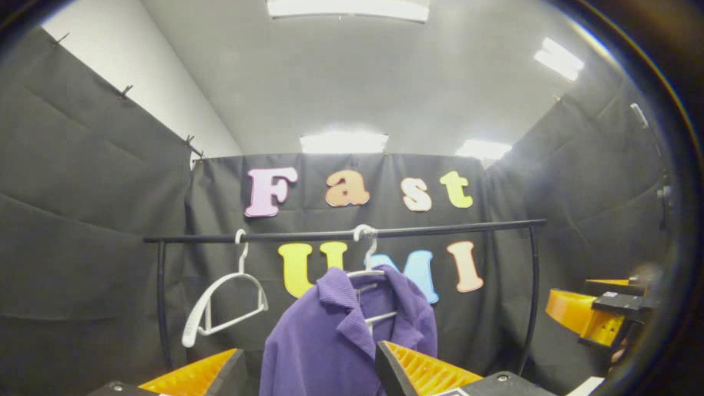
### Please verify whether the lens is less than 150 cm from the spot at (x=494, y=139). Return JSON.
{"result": false}

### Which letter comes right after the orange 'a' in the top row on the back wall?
The letter 's' is next to the orange 'a', on its right.

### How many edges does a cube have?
Twelve edges

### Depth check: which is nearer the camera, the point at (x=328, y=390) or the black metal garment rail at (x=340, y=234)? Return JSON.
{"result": "point at (x=328, y=390)"}

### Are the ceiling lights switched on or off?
The ceiling lights are switched on.

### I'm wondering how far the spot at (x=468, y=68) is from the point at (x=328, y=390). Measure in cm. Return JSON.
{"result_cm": 282.2}

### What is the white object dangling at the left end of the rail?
It is a white clothes hanger.

